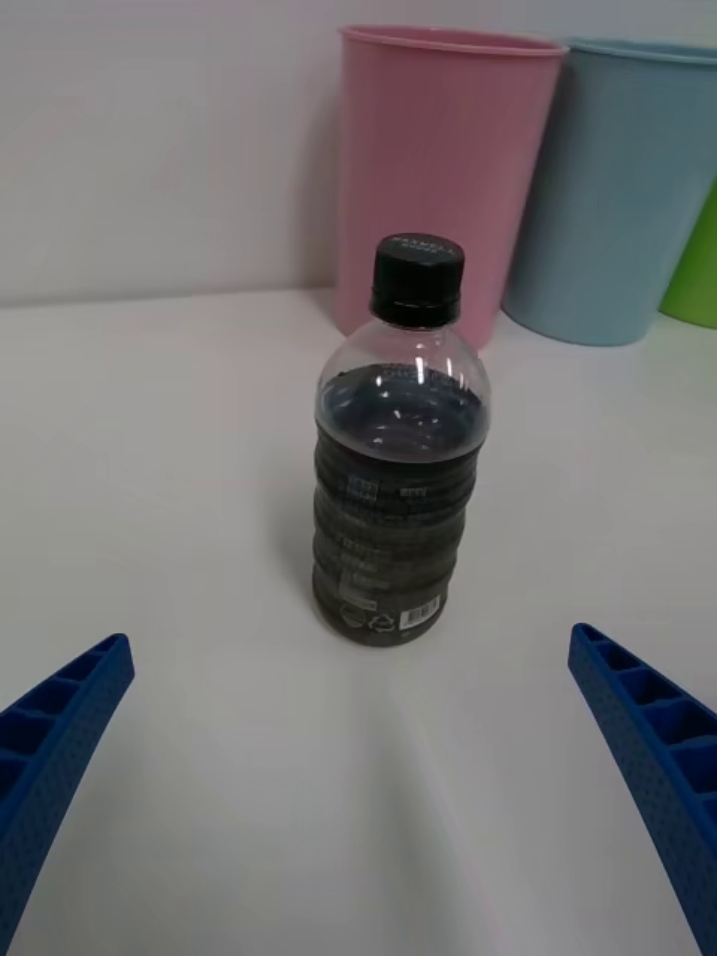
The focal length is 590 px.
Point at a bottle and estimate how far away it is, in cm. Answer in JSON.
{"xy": [399, 456], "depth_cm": 21.1}
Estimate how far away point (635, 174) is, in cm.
45.3
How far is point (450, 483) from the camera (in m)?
0.226
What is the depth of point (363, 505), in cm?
23.0
